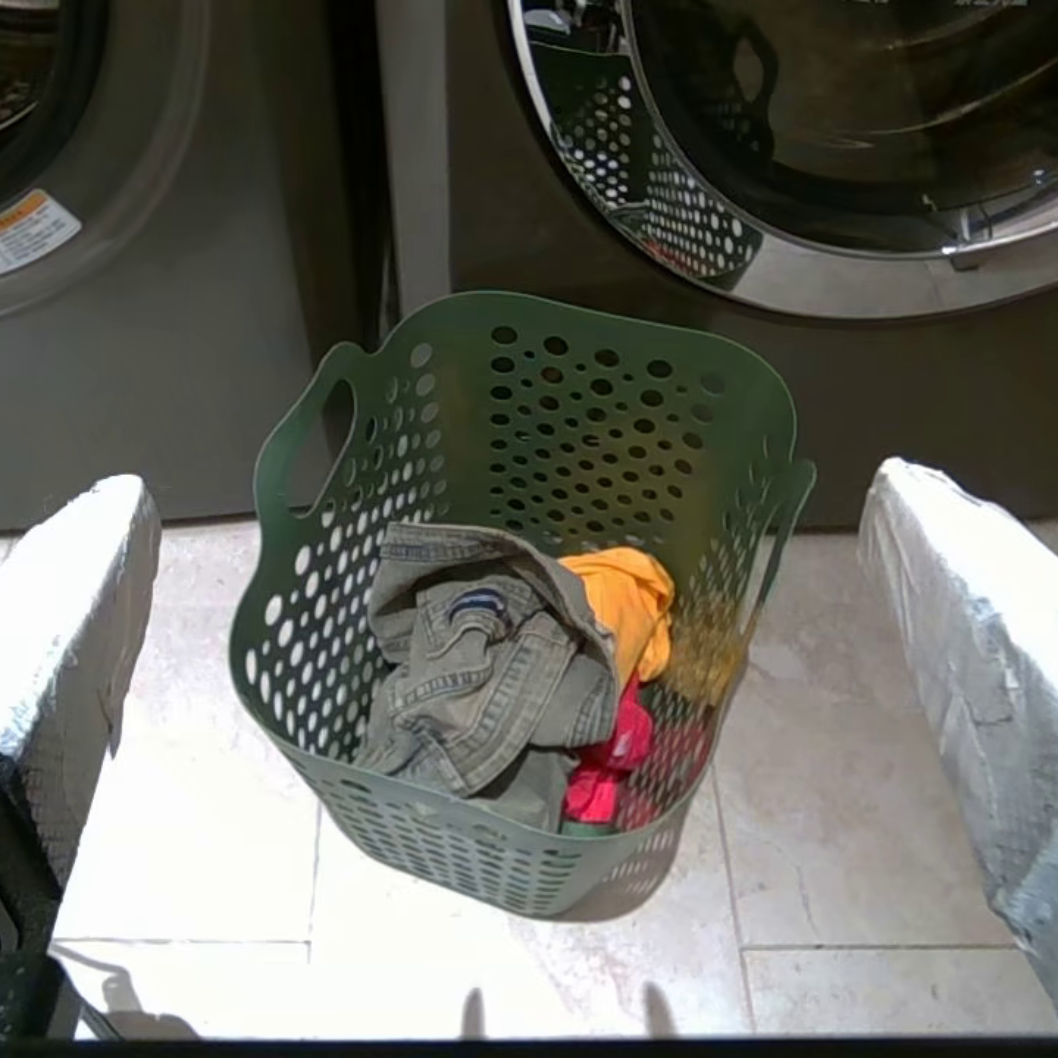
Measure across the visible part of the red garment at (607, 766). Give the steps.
Real span ≈ 11.2 cm
Endpoints: (579, 820), (640, 704)
Span in pixels = √((640 − 579)² + (820 − 704)²) = 131 px
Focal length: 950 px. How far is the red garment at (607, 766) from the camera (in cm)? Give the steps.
Distance = focal length × real span / span in pixels = 950 × 11.2 / 131 = 81.2 cm
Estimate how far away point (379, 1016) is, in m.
0.712
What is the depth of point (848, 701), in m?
0.849
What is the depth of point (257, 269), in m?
0.714
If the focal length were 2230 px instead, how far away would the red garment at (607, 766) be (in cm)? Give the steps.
Distance = focal length × real span / span in pixels = 2230 × 11.2 / 131 = 190.7 cm
